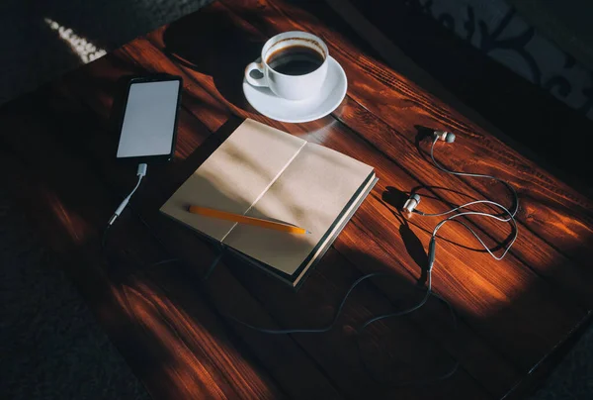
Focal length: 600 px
Q1. Wider than 30 cm? I mean the open notebook at (273, 194). Answer yes or no.
A1. No.

Q2. Width of the black smartphone at (149, 119) please. Round it. Tell me briefly.
A2. Width-wise, the black smartphone at (149, 119) comes in at 8 cm.

Q3. Give me the longest visible dimension of the white saucer at (300, 106). Round it. Tell me briefly.
A3. Taking its longest dimension, the white saucer at (300, 106) measures about 13 cm.

Q4. check: width of the yellow pencil at (246, 220) < 2 cm? Answer yes or no.
A4. Yes.

Q5. How much distance separates the camera from the yellow pencil at (246, 220)? Round it. Tell me briefly.
A5. The yellow pencil at (246, 220) has a depth from the camera of 70 cm.

